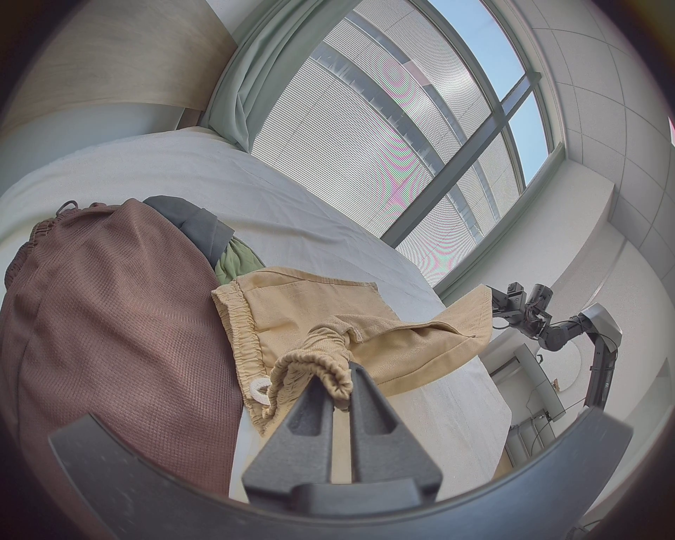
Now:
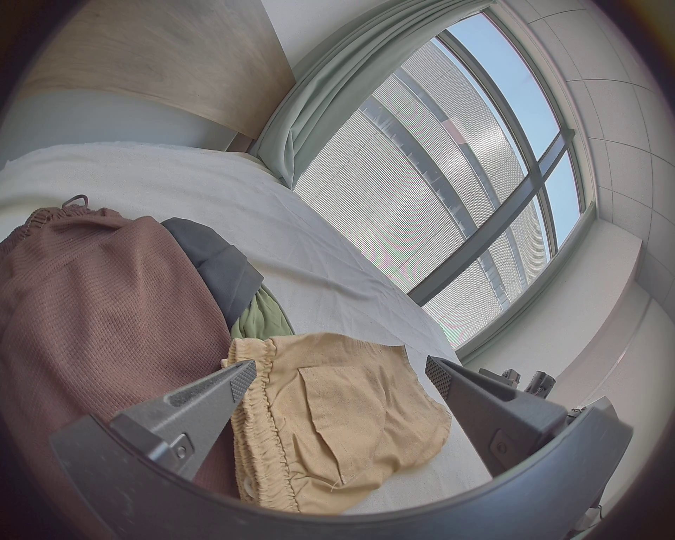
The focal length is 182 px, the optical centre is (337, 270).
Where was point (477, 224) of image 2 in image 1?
[445, 162]
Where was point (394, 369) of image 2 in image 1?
[366, 299]
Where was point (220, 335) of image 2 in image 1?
[207, 273]
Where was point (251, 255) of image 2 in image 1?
[220, 216]
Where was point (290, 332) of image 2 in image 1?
[261, 266]
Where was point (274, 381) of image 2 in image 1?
[253, 297]
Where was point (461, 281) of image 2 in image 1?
[430, 220]
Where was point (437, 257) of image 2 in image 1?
[404, 199]
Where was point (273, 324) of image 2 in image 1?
[247, 261]
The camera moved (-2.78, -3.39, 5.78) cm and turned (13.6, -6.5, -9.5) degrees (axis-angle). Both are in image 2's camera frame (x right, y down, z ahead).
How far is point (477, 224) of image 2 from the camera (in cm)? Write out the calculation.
Match in image 1: (445, 162)
Lens distortion: too large to triangulate
Depth ≈ 125.2 cm
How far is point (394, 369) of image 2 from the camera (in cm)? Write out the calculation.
Match in image 1: (366, 299)
Lens distortion: too large to triangulate
Depth ≈ 38.3 cm
